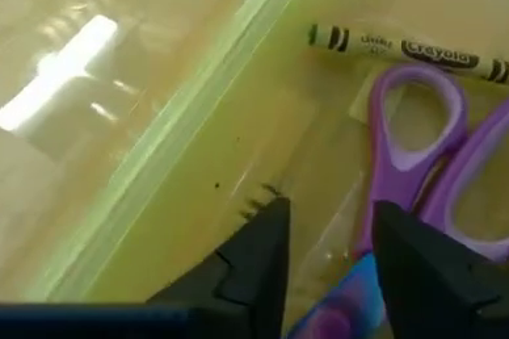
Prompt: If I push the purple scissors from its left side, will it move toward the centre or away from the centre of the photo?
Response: away from the centre

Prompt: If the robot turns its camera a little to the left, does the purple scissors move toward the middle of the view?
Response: no

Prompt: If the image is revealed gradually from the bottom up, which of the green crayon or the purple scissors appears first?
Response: the purple scissors

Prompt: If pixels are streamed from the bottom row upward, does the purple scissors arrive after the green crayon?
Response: no

